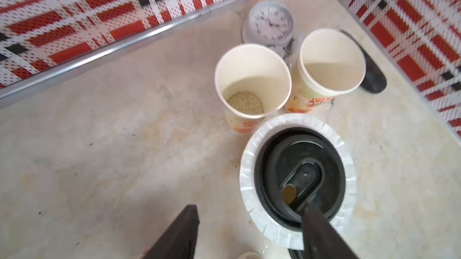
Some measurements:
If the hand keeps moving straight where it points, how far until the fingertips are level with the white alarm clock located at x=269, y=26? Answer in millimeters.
Still 373mm.
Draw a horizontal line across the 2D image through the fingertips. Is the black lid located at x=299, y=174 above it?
Yes.
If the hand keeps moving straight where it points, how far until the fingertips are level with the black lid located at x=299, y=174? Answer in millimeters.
Still 72mm.
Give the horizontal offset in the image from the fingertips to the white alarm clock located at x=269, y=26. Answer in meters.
Just about 0.044m to the right.
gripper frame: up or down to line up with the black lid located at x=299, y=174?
You'd move down.
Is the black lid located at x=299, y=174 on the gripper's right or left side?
Right, as far as I can tell.
